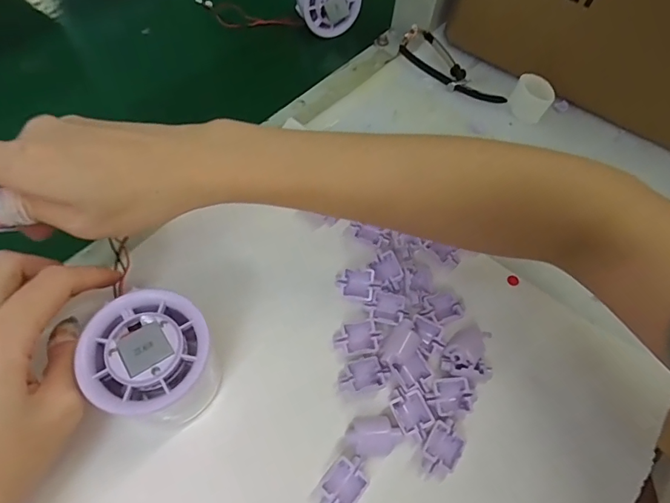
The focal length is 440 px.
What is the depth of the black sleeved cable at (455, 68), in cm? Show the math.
Opposite edges: (413, 25), (503, 103)
True span ~ 10.5 cm
Apparent span = sqrt((503 - 413)**2 + (103 - 25)**2) = 119 px
Distance from the camera = focal length * true span / apparent span = 440 * 10.5 / 119 = 38.8 cm
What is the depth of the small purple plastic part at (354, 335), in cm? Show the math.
Opposite edges: (333, 337), (382, 337)
True span ~ 2.9 cm
Apparent span = 382 - 333 = 49 px
Distance from the camera = focal length * true span / apparent span = 440 * 2.9 / 49 = 26.0 cm
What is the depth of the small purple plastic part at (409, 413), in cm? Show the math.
Opposite edges: (397, 387), (425, 438)
True span ~ 3.3 cm
Apparent span = sqrt((425 - 397)**2 + (438 - 387)**2) = 58 px
Distance from the camera = focal length * true span / apparent span = 440 * 3.3 / 58 = 25.0 cm
